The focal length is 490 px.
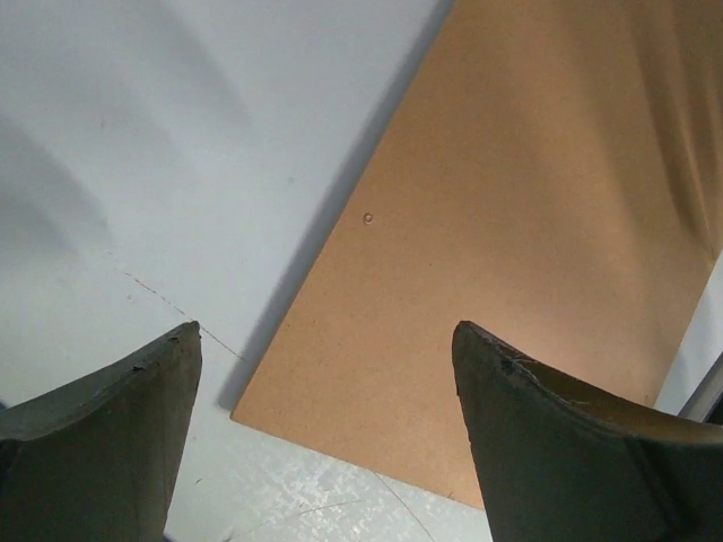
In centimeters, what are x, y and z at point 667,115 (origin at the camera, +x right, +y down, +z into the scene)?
(19.4, -9.9, 32.0)

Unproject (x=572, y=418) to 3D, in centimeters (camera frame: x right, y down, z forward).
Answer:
(3.3, 2.3, 7.9)

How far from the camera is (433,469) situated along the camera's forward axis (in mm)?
260

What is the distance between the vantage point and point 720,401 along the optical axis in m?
0.432

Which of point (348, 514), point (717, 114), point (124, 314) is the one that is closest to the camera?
point (124, 314)

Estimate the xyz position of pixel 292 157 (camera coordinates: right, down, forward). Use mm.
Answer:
(-28, -45, 192)

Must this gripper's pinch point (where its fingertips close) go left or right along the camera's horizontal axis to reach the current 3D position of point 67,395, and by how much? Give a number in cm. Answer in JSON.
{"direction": "left", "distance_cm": 4.3}

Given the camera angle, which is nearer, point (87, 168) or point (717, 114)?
point (87, 168)

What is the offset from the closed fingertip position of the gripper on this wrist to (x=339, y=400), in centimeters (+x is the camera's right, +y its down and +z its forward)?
(0.1, 3.9, 7.1)

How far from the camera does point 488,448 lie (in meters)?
0.117

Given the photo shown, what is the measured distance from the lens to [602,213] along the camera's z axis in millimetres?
301

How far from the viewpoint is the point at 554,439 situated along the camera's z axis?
0.084 metres

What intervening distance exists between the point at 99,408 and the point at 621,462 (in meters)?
0.081

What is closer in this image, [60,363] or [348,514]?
[60,363]

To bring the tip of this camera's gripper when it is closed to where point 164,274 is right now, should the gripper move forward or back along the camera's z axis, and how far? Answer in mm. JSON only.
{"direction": "forward", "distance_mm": 24}

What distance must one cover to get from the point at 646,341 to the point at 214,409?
0.304 meters

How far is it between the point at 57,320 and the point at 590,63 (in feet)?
0.940

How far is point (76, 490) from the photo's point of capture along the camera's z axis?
74 mm

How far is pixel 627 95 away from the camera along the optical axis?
0.965 feet

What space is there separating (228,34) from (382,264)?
0.366ft

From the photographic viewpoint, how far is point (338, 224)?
20.5 cm

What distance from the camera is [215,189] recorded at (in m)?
0.177

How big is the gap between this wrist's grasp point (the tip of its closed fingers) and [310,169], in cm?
7.8

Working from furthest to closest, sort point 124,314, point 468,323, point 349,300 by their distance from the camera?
point 349,300, point 124,314, point 468,323

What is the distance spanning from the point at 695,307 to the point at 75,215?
417 mm
